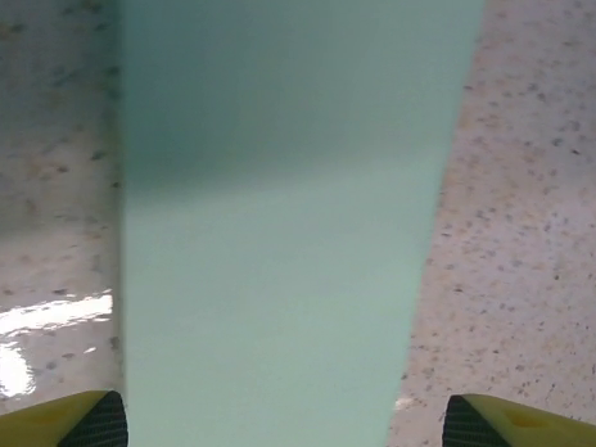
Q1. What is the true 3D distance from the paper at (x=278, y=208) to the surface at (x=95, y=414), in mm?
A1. about 81 mm

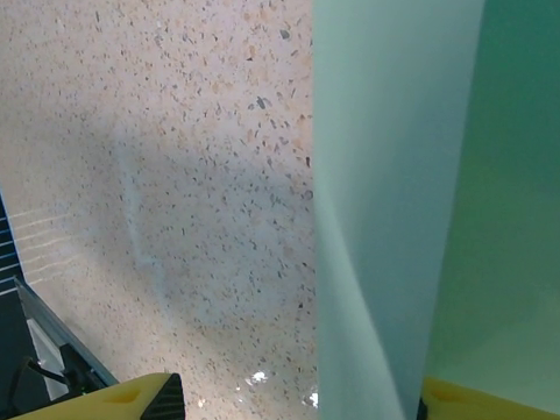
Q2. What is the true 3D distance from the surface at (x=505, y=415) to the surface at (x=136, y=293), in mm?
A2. about 281 mm

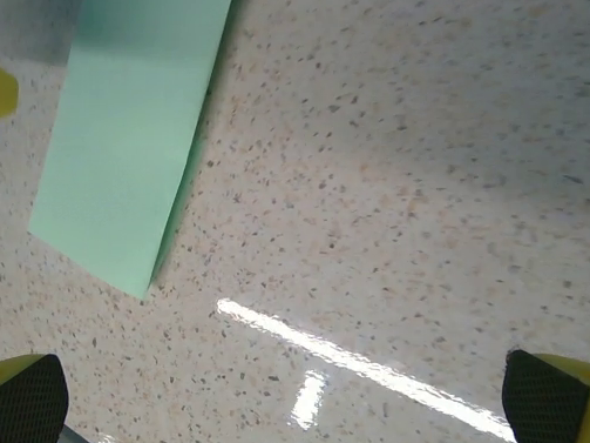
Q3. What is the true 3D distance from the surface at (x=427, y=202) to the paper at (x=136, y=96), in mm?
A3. about 169 mm

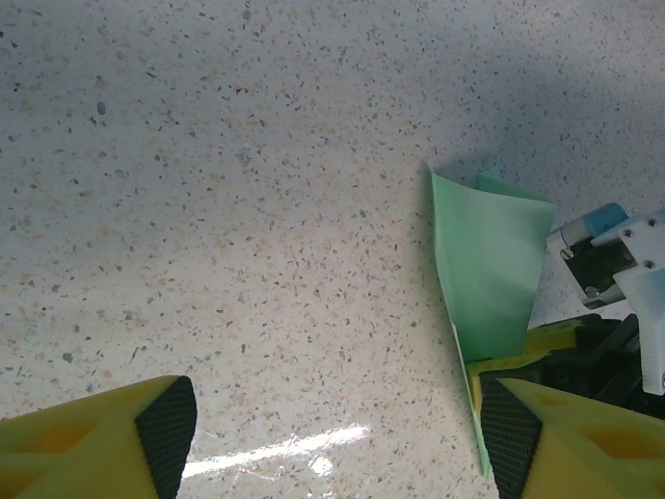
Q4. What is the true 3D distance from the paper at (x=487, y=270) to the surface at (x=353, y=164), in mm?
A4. about 106 mm

